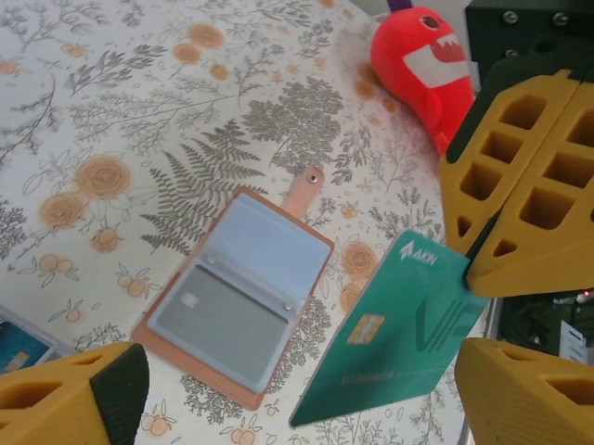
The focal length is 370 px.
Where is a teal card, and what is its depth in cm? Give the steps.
Pixel: (395, 338)
Opposite edges: (352, 413), (453, 252)
Size in pixels = √((453 − 352)² + (413 − 252)²) = 190 px
True size ≈ 5.4 cm
Distance from the camera = focal length × true size / size in pixels = 370 × 5.4 / 190 = 10.5 cm
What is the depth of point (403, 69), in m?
0.431
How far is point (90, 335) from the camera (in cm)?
24.6
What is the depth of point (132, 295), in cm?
26.7
